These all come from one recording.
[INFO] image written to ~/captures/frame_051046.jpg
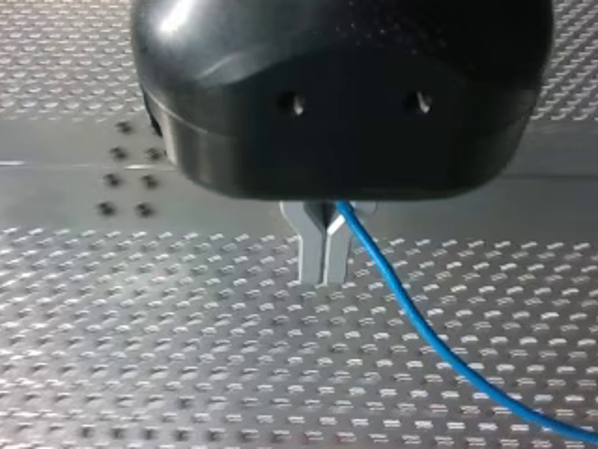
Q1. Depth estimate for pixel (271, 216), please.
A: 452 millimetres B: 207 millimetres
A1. A

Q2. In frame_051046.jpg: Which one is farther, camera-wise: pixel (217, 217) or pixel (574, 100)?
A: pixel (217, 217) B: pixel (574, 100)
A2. B

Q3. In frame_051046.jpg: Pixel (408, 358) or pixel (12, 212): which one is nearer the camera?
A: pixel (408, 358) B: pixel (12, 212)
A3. A

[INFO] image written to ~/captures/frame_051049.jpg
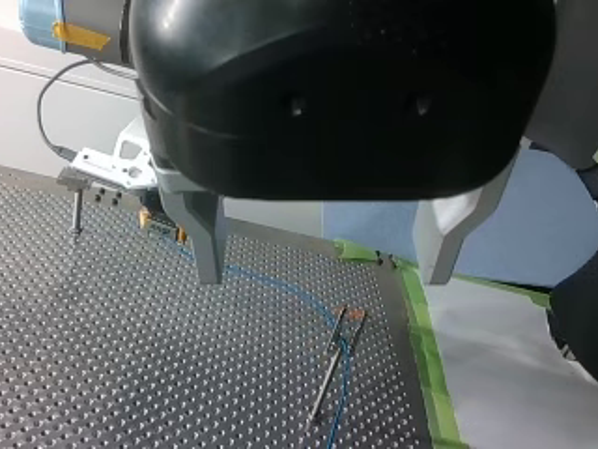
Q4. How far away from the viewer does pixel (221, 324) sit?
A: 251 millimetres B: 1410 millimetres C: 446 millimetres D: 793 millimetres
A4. D

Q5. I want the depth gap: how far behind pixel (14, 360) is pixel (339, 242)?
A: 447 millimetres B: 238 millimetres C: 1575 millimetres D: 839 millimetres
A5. A

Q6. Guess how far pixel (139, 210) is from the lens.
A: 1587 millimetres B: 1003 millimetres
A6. B

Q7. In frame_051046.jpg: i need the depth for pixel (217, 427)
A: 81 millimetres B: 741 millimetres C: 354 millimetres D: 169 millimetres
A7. C

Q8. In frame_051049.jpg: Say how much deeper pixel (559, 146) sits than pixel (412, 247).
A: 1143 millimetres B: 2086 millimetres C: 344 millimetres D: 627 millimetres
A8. C

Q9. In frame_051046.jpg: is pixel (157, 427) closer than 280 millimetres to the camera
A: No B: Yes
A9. A

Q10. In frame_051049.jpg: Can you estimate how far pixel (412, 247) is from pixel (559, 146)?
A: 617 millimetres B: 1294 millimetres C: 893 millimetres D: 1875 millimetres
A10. A

